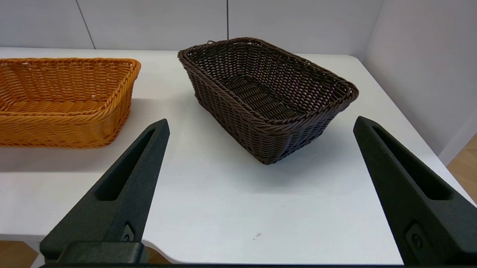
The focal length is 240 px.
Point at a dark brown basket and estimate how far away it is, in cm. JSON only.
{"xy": [268, 92], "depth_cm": 53.1}
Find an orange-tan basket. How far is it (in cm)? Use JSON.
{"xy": [63, 100], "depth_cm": 50.4}
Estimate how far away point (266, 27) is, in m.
0.693
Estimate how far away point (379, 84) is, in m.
0.646
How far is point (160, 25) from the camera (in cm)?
69.7
